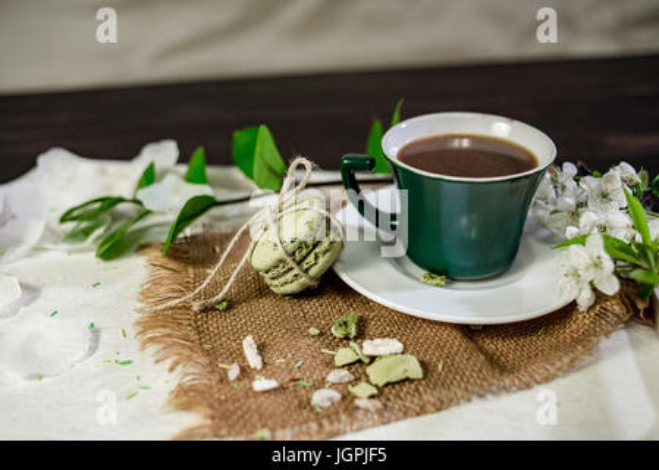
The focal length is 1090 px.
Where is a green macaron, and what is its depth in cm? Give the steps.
Pixel: (298, 246)
Opposite edges: (272, 288), (323, 199)
Size in pixels = sqrt((323 - 272)^2 + (288 - 199)^2) = 103 px
Physical size ≈ 5.4 cm
Distance from the camera = focal length * physical size / size in pixels = 1090 * 5.4 / 103 = 57.1 cm
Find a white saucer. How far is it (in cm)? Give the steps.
Pixel: (457, 295)
Opposite edges: (336, 260), (568, 301)
Size in pixels = sqrt((568 - 336)^2 + (301 - 260)^2) = 236 px
Physical size ≈ 12.3 cm
Distance from the camera = focal length * physical size / size in pixels = 1090 * 12.3 / 236 = 56.8 cm
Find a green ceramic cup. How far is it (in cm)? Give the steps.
Pixel: (452, 201)
Opposite edges: (347, 191), (530, 201)
Size in pixels = sqrt((530 - 347)^2 + (201 - 191)^2) = 183 px
Physical size ≈ 9.7 cm
Distance from the camera = focal length * physical size / size in pixels = 1090 * 9.7 / 183 = 57.8 cm
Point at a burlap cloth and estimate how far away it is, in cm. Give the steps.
Pixel: (319, 309)
Opposite edges: (143, 344), (618, 326)
Size in pixels = sqrt((618 - 143)^2 + (344 - 326)^2) = 475 px
Physical size ≈ 24.0 cm
Distance from the camera = focal length * physical size / size in pixels = 1090 * 24.0 / 475 = 55.1 cm
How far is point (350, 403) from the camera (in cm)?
52.0
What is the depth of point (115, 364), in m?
0.548
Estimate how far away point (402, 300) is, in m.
0.558
